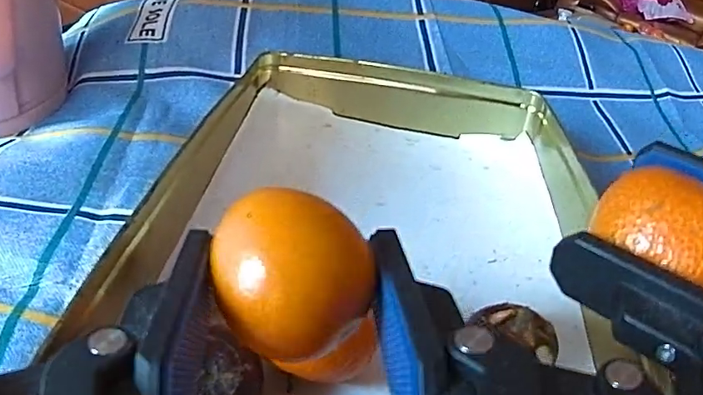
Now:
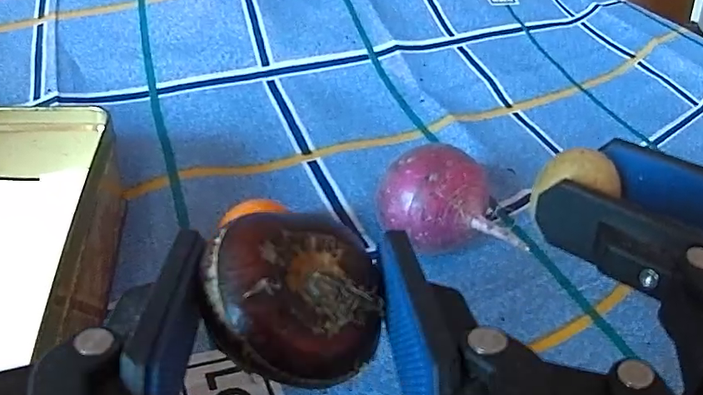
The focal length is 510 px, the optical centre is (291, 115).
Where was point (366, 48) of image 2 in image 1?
[650, 90]
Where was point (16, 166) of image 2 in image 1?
[441, 124]
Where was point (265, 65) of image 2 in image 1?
[591, 88]
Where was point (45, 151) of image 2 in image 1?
[474, 117]
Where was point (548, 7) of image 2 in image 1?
out of view
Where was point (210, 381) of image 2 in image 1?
hidden
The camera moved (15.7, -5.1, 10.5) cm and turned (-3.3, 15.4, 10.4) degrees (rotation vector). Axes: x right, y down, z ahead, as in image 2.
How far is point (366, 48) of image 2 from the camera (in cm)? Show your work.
Match in image 1: (650, 90)
Lens distortion: too large to triangulate
Depth: about 36.1 cm
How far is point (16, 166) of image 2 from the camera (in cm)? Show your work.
Match in image 1: (441, 124)
Lens distortion: too large to triangulate
Depth: about 24.5 cm
